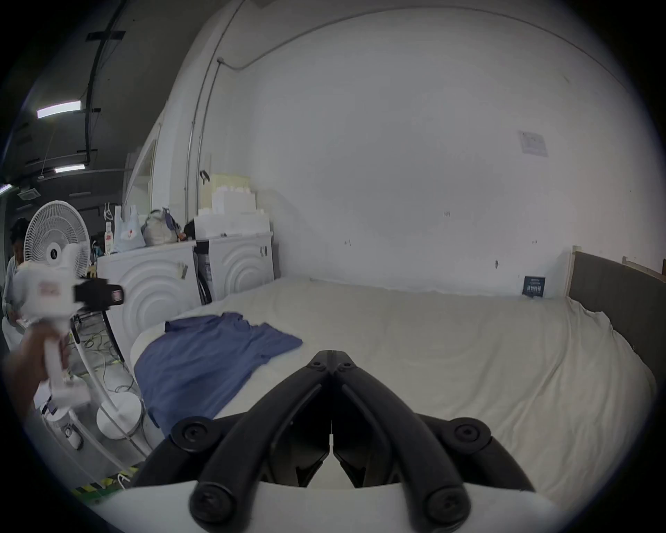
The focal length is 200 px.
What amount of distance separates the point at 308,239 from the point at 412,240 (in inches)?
29.75

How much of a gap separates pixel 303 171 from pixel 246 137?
2.932ft

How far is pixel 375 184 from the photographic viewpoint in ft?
3.866

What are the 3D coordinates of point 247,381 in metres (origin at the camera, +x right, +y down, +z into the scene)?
(-0.215, 0.288, 0.408)

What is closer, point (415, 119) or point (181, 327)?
point (181, 327)

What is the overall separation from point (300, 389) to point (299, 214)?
1.500m

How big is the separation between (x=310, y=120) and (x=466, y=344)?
1.716 m

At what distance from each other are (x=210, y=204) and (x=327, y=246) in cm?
93.0

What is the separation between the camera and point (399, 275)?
1.214 metres

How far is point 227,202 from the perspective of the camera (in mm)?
1116

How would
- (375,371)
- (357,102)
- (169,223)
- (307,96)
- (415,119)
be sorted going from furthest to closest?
(307,96) > (357,102) > (415,119) > (169,223) > (375,371)

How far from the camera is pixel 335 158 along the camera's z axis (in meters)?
1.261

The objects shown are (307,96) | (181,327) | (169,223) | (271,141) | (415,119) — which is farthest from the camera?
(271,141)

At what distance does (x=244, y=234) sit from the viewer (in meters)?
1.279

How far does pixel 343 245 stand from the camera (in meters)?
1.356

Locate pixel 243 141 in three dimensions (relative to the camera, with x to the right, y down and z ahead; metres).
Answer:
(-0.926, -1.291, 1.627)

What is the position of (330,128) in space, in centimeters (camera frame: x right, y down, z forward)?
(-2.4, -102.6, 122.9)

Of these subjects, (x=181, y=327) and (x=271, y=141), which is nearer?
(x=181, y=327)

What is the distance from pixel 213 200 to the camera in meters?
1.120

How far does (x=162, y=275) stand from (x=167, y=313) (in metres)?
0.198

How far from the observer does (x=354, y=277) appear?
4.454ft

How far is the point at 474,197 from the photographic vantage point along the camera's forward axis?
91.9cm

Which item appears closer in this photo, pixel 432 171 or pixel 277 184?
pixel 432 171
